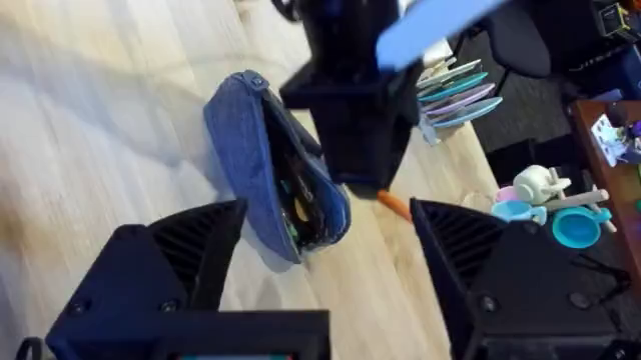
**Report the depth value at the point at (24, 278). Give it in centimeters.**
The z-distance from the camera to the point at (24, 278) is 33.0 cm.

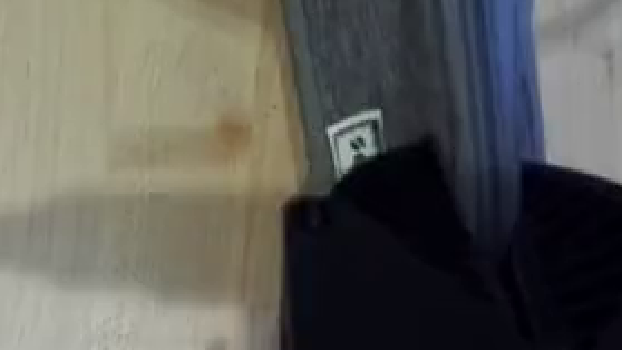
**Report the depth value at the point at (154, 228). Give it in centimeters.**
The z-distance from the camera to the point at (154, 228) is 25.9 cm.

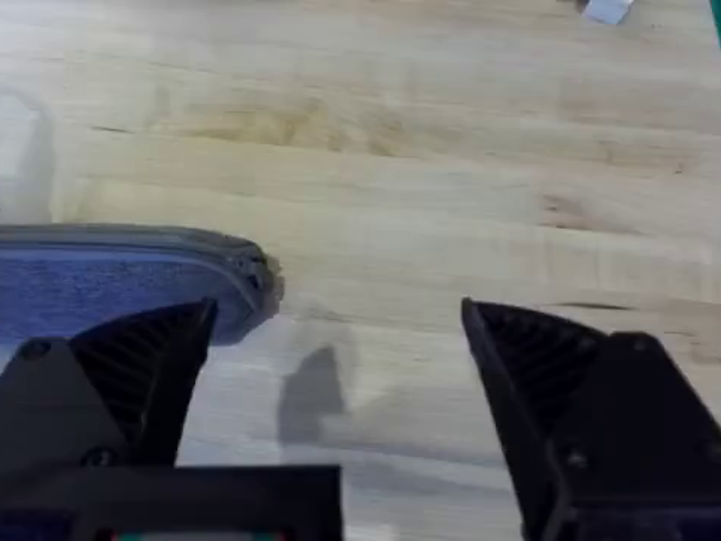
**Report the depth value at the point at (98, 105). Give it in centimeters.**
The z-distance from the camera to the point at (98, 105) is 45.0 cm.

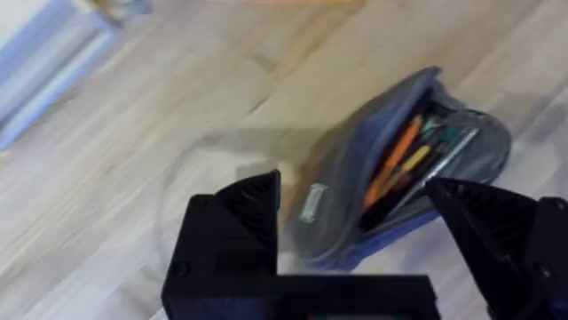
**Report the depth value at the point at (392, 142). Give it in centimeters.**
The z-distance from the camera to the point at (392, 142) is 32.1 cm.

